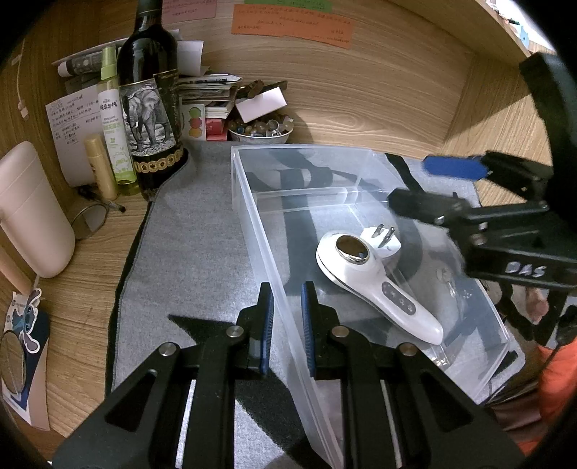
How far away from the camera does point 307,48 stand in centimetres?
28.8

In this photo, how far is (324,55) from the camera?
0.300 metres

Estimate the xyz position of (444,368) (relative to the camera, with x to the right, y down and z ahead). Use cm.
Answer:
(15.2, 13.0, 14.4)

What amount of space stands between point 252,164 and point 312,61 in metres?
0.270

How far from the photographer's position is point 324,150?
220 mm

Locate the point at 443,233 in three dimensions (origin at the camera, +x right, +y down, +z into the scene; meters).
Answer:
(0.237, 0.001, 0.279)

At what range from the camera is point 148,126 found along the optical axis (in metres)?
0.179

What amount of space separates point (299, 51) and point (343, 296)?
0.389 m

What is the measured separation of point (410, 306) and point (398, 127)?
0.424 meters

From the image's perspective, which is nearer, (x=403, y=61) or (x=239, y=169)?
(x=239, y=169)

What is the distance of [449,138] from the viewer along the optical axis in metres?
0.422

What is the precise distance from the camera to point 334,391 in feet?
0.437

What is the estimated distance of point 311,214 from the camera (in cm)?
26.0

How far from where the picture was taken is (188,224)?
0.736 feet

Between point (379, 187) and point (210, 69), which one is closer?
point (379, 187)

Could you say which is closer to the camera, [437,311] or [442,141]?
[437,311]

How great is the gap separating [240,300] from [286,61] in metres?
0.381

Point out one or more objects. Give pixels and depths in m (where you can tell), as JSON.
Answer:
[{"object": "dark wine bottle", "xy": [151, 108], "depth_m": 0.167}, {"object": "mat", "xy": [195, 252], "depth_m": 0.203}, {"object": "pink container", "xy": [29, 209]}, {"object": "white plug adapter", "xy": [383, 240], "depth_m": 0.205}, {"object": "green spray bottle", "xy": [113, 118], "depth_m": 0.178}, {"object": "clear plastic box", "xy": [249, 201]}]
